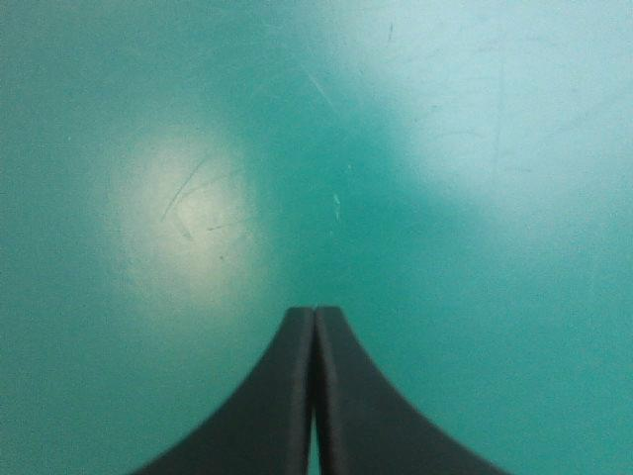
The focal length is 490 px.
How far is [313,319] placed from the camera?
108 mm

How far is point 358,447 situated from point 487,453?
15.6cm

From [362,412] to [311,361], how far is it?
22mm

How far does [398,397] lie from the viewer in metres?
0.078

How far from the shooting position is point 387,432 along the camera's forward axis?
6.8cm

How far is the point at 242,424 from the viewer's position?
0.070 m

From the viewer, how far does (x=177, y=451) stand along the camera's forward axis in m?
0.063

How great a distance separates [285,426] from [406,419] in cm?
1.8

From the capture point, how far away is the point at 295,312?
11.2 centimetres

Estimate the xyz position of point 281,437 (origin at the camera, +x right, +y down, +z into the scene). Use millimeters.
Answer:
(-4, 30, 66)

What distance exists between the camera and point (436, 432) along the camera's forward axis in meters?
0.068

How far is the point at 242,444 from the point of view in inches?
2.54

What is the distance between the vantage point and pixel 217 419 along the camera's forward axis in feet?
0.235

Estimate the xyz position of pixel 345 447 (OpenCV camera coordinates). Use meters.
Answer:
(0.004, 0.030, 0.064)

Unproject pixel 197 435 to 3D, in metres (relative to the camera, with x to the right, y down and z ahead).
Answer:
(-0.016, 0.030, 0.067)
